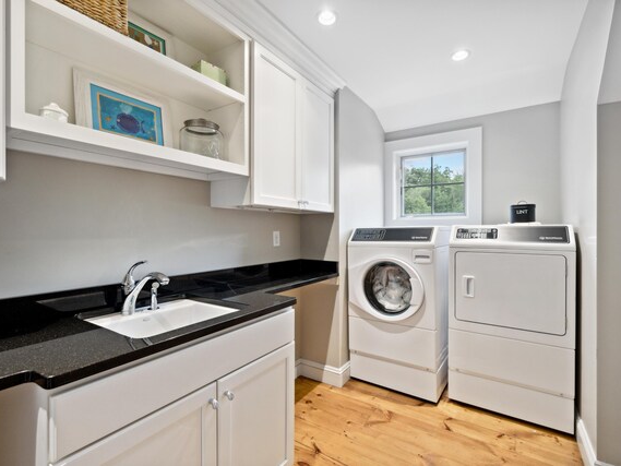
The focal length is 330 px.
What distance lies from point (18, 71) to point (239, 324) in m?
1.03

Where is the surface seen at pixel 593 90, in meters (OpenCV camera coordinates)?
(1.32, -0.67, 1.46)

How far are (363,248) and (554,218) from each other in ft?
5.03

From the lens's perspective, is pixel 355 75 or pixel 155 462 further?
pixel 355 75

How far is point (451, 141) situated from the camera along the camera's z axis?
9.54 feet

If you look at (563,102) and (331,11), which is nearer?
(331,11)

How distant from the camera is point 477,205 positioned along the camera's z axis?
2.80 metres

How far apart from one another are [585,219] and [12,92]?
2.39 meters

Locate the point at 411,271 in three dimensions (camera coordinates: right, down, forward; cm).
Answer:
(71, 26, 221)

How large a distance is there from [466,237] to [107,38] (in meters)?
2.13

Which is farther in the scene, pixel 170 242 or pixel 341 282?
pixel 341 282

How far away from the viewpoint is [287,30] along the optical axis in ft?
6.11

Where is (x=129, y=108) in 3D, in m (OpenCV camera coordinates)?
(-0.78, -0.54, 1.46)

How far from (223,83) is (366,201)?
1576mm

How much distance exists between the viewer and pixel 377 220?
308 cm

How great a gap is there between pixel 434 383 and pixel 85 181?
7.60ft

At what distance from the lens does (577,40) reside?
1.84m

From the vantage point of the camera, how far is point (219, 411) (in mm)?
1180

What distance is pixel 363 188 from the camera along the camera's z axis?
9.33 ft

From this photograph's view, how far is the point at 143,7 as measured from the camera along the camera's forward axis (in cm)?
149

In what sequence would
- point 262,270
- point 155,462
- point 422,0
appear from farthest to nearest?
point 262,270
point 422,0
point 155,462

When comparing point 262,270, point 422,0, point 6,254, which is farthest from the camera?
point 262,270

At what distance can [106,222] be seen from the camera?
1.47 metres
